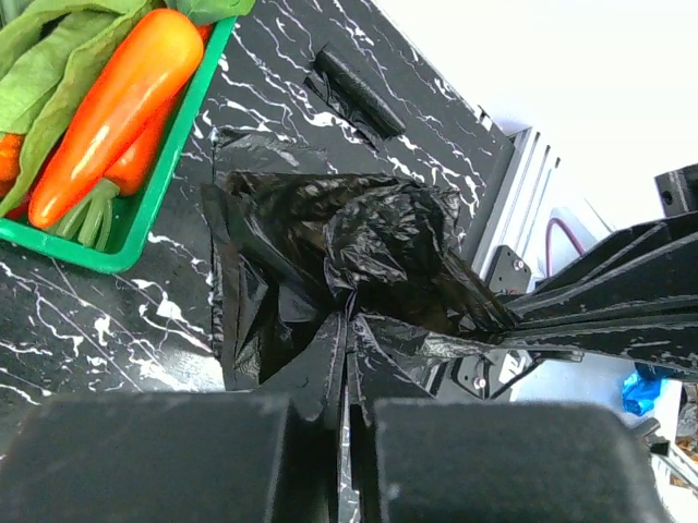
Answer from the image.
Question: Could you estimate how far the spot at (371, 240) is from the camera?
Answer: Around 15.2 cm.

Question: The spot at (139, 117) closer than the spot at (560, 24)? Return a boolean.
Answer: True

Question: Range to the spot at (671, 265)?
Answer: Around 12.2 cm.

Question: What's the distance to the spot at (85, 332) from the camera position?
Answer: Around 31.2 cm.

